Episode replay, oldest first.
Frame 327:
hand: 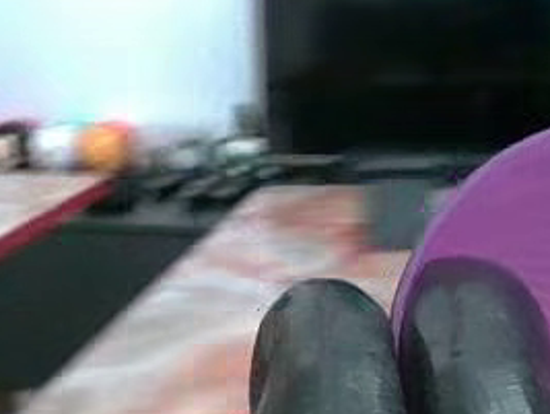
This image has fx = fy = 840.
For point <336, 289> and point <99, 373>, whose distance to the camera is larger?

Comparing point <336, 289> with point <99, 373>, the object at greater depth is point <99, 373>.

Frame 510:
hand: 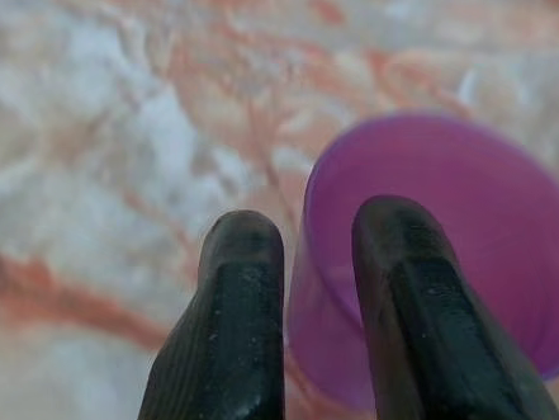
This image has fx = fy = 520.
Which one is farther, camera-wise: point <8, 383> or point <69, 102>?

Given point <8, 383> and point <69, 102>, the farther one from the lens is point <69, 102>.

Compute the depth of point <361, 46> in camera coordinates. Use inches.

The picture puts point <361, 46> at a depth of 11.5 inches.

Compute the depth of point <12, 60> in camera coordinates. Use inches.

From where the picture was taken, point <12, 60> is about 9.5 inches away.

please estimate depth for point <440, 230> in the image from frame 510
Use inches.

Point <440, 230> in the image from frame 510 has a depth from the camera of 3.5 inches.

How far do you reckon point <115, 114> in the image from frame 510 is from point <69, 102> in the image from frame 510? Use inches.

The 3D distance between point <115, 114> in the image from frame 510 and point <69, 102> in the image from frame 510 comes to 0.9 inches.

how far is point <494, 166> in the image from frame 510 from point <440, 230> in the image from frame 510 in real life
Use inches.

Measured in 3D, the distance from point <440, 230> in the image from frame 510 to point <494, 166> in the image from frame 510 is 2.4 inches.

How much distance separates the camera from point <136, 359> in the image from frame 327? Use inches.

Point <136, 359> in the image from frame 327 lies at roughly 21.4 inches from the camera.

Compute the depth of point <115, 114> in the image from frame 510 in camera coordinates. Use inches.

The camera is separated from point <115, 114> in the image from frame 510 by 9.2 inches.

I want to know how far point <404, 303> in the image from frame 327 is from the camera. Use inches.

The depth of point <404, 303> in the image from frame 327 is 3.9 inches.

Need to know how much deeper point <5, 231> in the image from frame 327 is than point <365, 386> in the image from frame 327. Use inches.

Along the optical axis, point <5, 231> in the image from frame 327 is offset behind point <365, 386> in the image from frame 327 by 31.1 inches.

